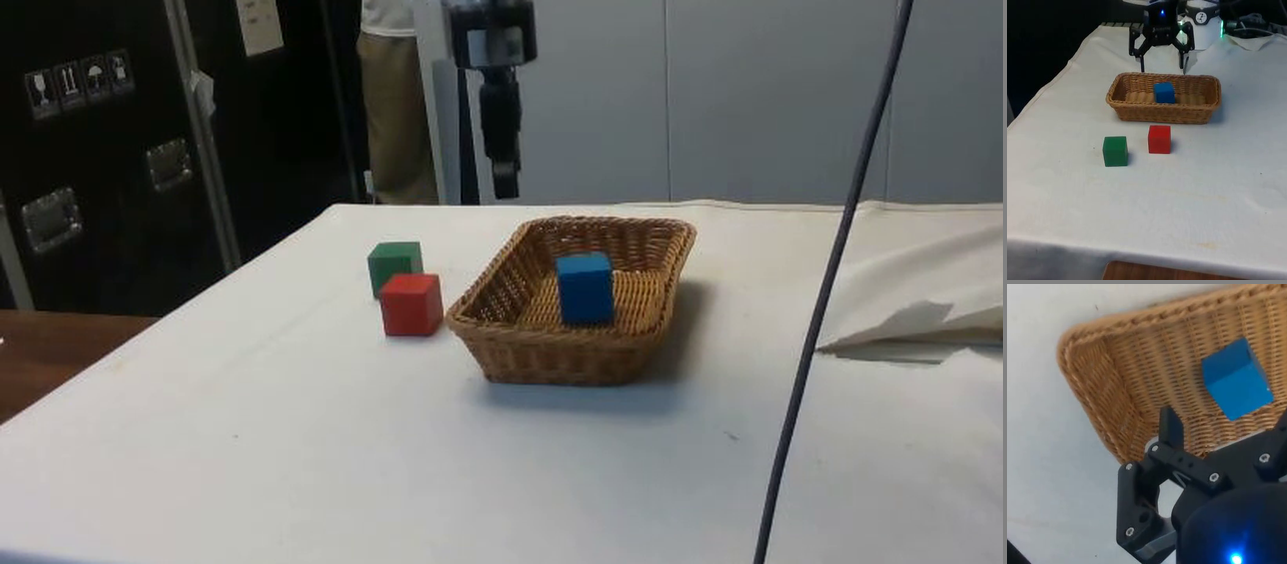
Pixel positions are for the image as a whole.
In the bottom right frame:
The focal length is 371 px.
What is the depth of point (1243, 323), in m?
0.364
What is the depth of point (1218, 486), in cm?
13.6
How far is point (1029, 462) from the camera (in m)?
0.504
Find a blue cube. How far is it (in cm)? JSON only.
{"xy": [1236, 378], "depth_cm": 34.4}
